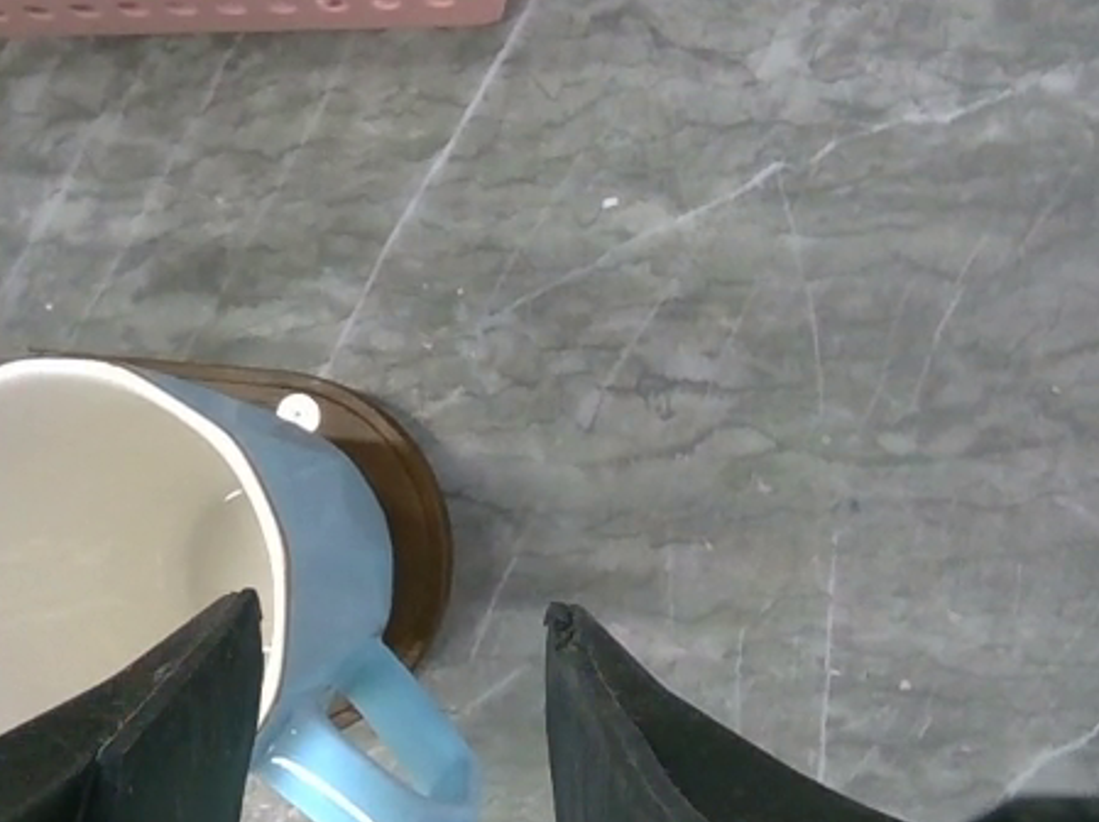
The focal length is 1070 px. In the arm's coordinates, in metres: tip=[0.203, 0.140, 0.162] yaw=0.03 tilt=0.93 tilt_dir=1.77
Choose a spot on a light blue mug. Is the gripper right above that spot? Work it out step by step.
Light blue mug: pixel (91, 497)
Spot straight below the gripper: (546, 572)
Gap right in the picture ≈ -0.083 m
Gap up in the picture ≈ 0.020 m
Picture right, in the arm's axes = (cos(yaw), sin(yaw)) = (cos(0.03), sin(0.03)) = (1.000, 0.030)
Picture up, in the arm's axes = (-sin(yaw), cos(yaw)) = (-0.030, 1.000)
Move = gap right * picture right + gap up * picture up = -0.083 * (1.000, 0.030) + 0.020 * (-0.030, 1.000) = (-0.084, 0.018) m
Goal = tip + move = (0.203, 0.140) + (-0.084, 0.018) = (0.119, 0.158) m
Distance to move = sqrt((-0.084)^2 + 0.018^2) = 0.086 m
Lined up (within 0.02 m)? 0.086 >= 0.02, so no
